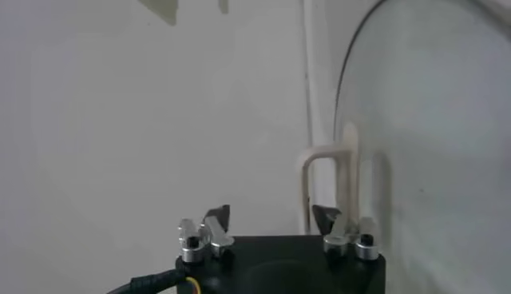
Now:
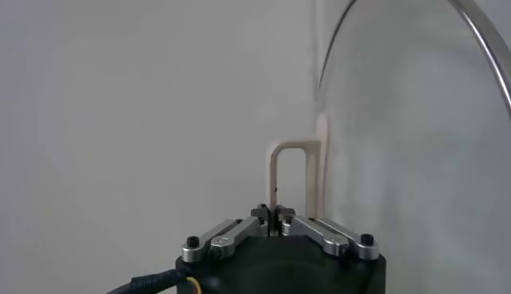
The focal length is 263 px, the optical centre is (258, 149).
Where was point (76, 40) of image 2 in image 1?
[81, 66]
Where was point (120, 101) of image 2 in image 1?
[123, 123]
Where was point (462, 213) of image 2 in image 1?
[452, 257]
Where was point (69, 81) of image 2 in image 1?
[73, 105]
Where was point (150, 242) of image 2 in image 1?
[150, 264]
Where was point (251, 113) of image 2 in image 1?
[251, 135]
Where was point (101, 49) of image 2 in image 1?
[105, 74]
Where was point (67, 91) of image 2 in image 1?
[71, 115]
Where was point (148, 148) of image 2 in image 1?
[149, 170]
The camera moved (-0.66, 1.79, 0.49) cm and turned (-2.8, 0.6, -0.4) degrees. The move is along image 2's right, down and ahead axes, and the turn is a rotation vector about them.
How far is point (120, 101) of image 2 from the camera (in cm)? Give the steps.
Match in image 1: (123, 123)
Lens distortion: small
Without the rotation = (123, 123) rotated by (2.8, -0.6, 0.4) degrees = (119, 109)
Parallax in y = 109 - 101 = 8 px, too small to triangulate
Depth ≈ 56.4 cm
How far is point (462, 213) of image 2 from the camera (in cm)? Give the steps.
Match in image 1: (452, 257)
Lens distortion: small
Without the rotation = (452, 257) rotated by (2.8, -0.6, 0.4) degrees = (444, 243)
Parallax in y = 243 - 213 = 30 px
Pixels from centre = 243 - 149 = 94 px
Depth = (focal length · move down - pixels from centre · move ahead) / parallax = (263 · 1.79 - 94 · 0.49) / 30 = (470.77 - 46.06) / 30 = 424.71 / 30 = 14.2 cm
